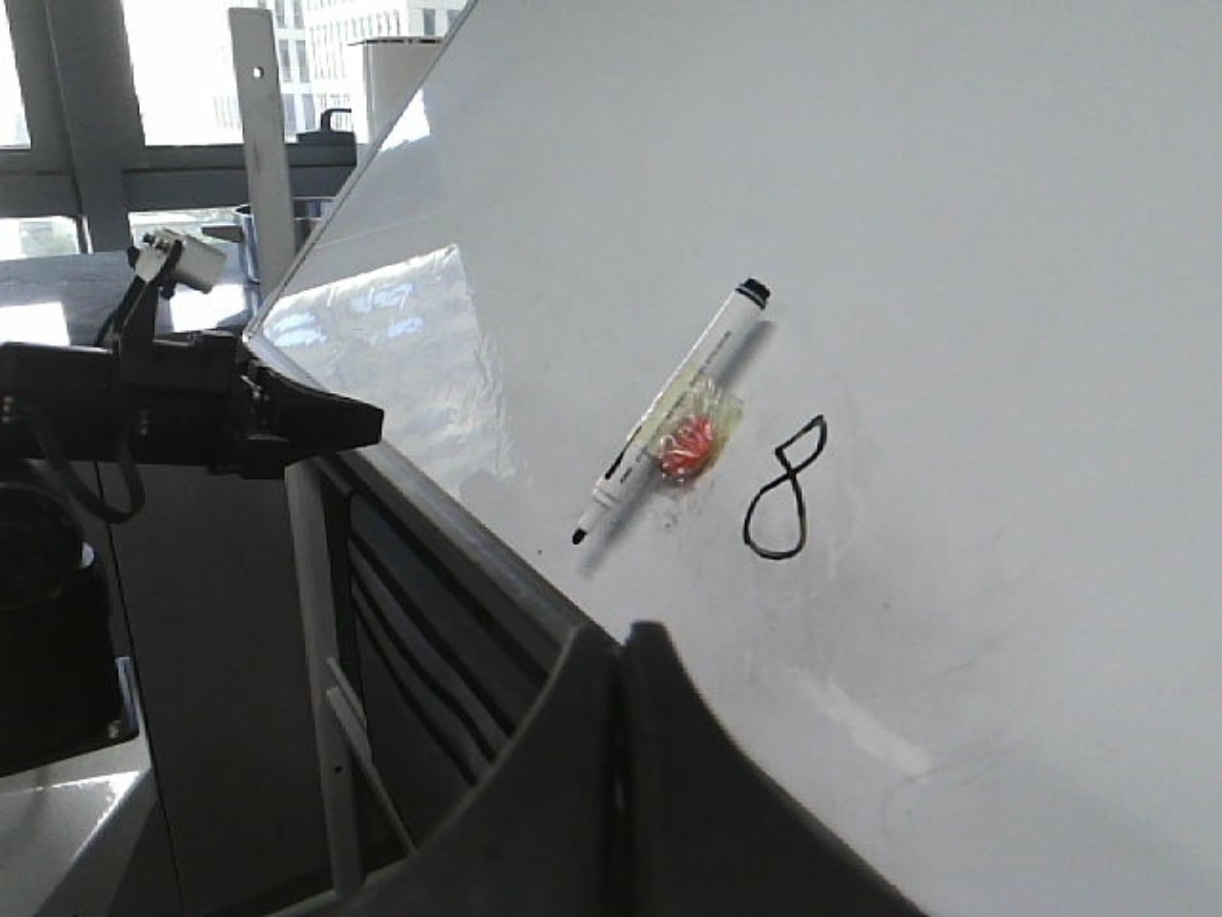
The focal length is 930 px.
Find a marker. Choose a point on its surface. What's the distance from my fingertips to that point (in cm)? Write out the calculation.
Where the fingertips would meet: pixel (624, 692), depth ≈ 11.7 cm
Marker: pixel (732, 325), depth ≈ 43.0 cm
Forward = object depth - fingertip depth = 43.0 - 11.7 = 31.3 cm
Right of the fingertips ≈ 5.2 cm
Down from the fingertips ≈ -8.4 cm
Total distance = √(forward² + right² + down²) = √(31.3² + 5.2² + (-8.4)²) = 32.8 cm
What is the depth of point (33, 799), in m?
0.464
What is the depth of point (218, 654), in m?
1.120
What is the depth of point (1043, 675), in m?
0.269
